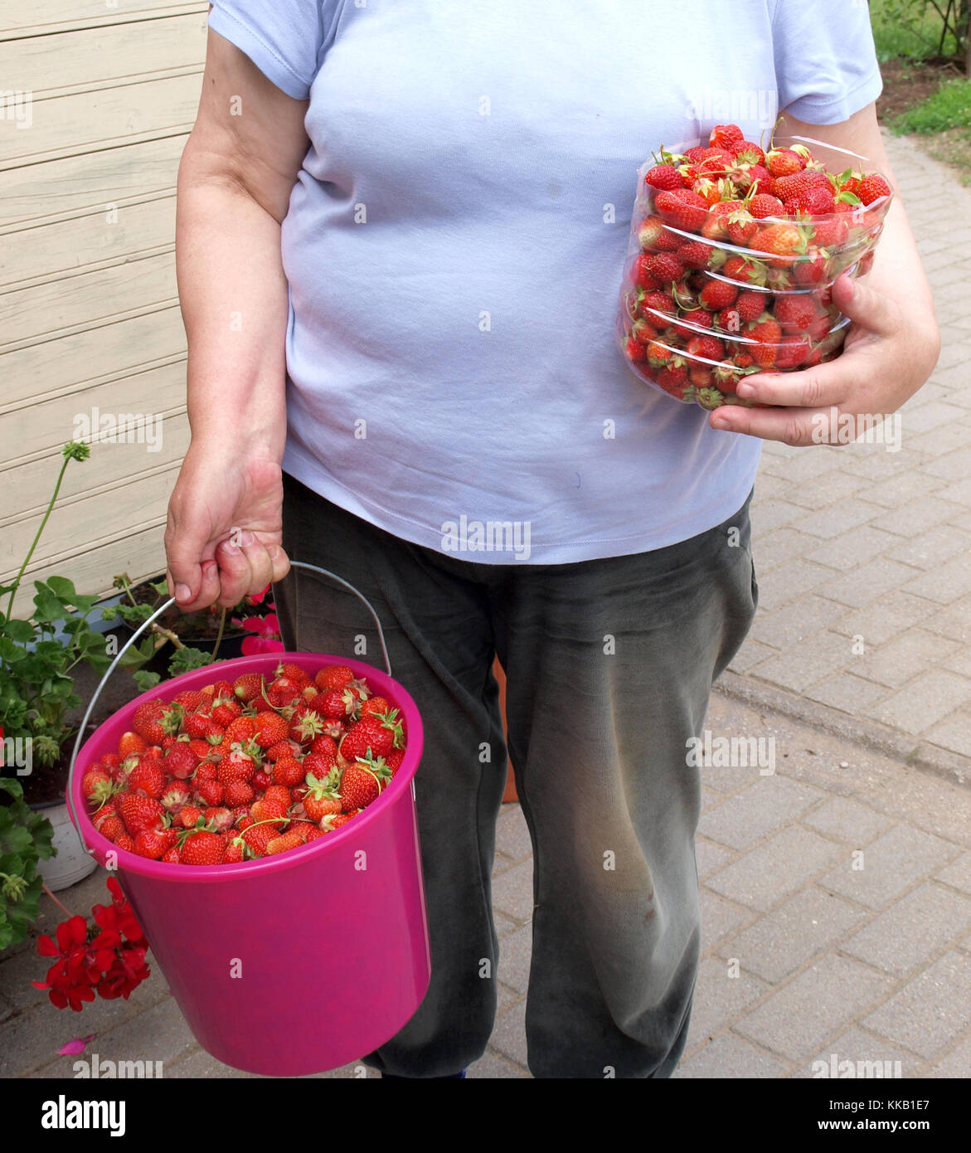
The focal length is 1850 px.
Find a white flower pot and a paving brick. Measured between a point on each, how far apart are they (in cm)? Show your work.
White flower pot: pixel (65, 851), depth ≈ 231.9 cm
Paving brick: pixel (814, 1007), depth ≈ 213.3 cm
Difference in the image plane ≈ 91.6 cm
Depth difference = 231.9 - 213.3 = 18.6 cm
Total distance = sqrt(difference in the image plane^2 + depth difference^2) = sqrt(91.6^2 + 18.6^2) = 93.5 cm
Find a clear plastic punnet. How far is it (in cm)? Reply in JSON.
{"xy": [744, 260], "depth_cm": 141.9}
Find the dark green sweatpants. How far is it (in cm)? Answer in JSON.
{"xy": [567, 768], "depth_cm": 165.2}
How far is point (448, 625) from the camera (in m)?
1.647
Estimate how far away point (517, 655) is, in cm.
163.3
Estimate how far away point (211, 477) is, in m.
1.544
